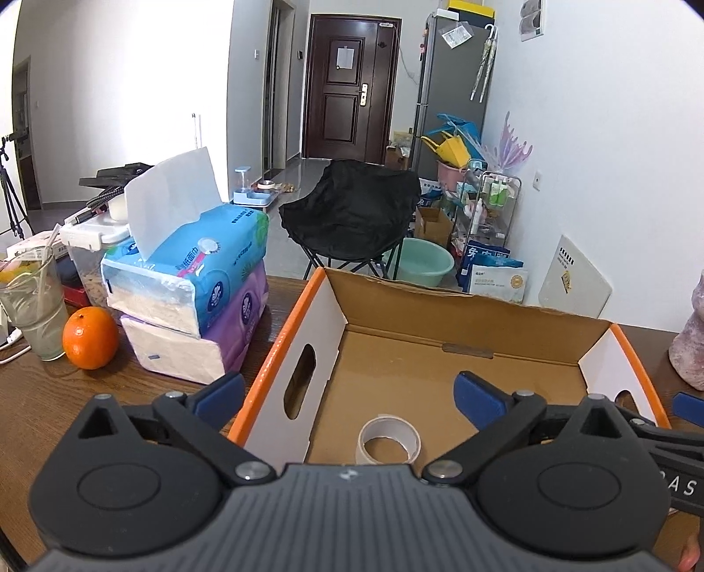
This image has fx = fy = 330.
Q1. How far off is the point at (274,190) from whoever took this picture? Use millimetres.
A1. ~2695 millimetres.

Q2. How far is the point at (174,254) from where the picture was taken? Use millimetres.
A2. ~214 millimetres.

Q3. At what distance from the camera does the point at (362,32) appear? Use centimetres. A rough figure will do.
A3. ~324 centimetres.

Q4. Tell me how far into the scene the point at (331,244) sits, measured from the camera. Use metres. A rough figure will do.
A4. ~1.32 metres.

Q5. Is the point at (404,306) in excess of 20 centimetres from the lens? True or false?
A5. True.

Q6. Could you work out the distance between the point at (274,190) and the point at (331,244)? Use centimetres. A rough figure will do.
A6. ~164 centimetres.

